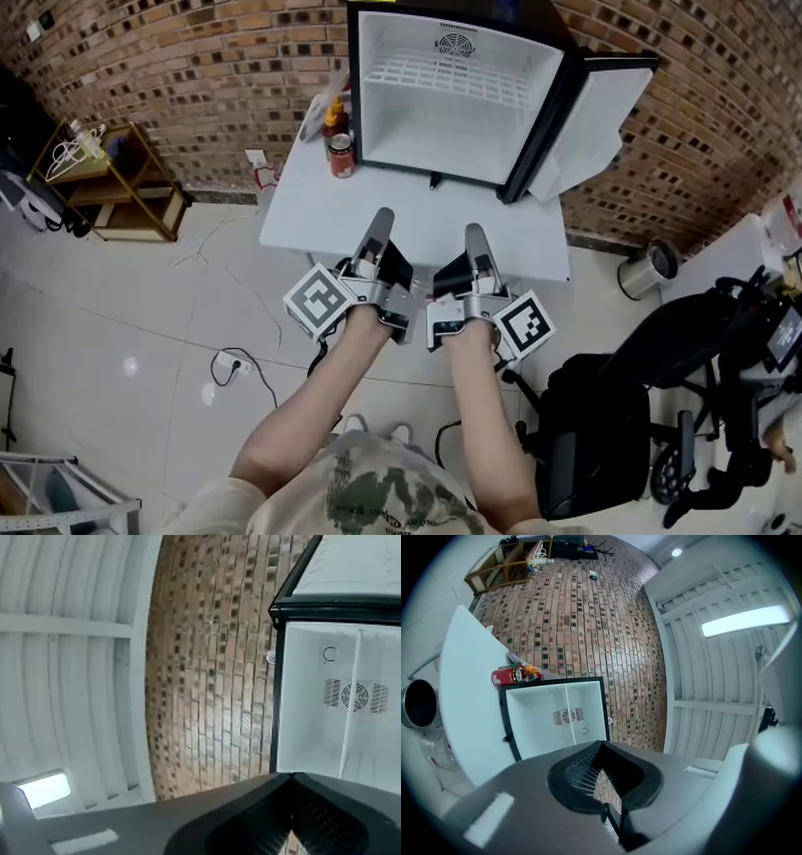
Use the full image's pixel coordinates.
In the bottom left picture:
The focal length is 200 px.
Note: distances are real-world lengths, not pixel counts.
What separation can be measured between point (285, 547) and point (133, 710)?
1.629 m

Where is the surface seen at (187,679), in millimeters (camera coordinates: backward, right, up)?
(-1218, -74, 91)

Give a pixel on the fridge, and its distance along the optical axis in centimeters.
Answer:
(381,693), 39.0 centimeters

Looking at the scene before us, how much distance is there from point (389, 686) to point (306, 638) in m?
0.283

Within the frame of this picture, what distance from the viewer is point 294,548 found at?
652 millimetres

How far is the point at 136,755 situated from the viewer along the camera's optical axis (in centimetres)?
193.1

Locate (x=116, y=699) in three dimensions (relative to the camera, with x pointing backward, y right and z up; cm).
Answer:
(-203.6, -80.1, -4.3)

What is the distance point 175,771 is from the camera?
4.868 feet

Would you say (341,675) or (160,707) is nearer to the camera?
(341,675)

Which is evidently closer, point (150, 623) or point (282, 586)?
point (282, 586)

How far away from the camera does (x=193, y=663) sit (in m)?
1.169

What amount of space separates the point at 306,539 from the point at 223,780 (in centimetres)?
129.1

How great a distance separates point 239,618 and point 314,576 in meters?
0.564

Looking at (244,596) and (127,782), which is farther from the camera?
(127,782)

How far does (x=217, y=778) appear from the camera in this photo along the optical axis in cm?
116.2

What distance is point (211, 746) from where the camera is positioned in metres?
1.148

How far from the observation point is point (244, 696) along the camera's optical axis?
36.58 inches

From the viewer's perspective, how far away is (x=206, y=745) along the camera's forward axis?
1178mm
